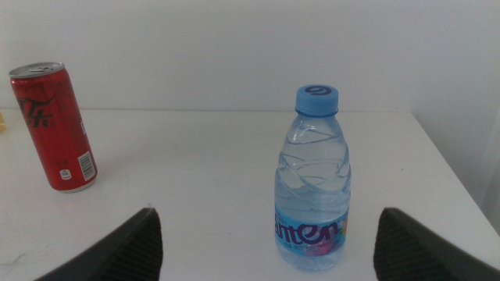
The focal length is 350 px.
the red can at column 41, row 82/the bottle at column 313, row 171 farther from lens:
the red can
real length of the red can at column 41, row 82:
15.2cm
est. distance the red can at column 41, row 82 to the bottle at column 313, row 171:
29.7cm
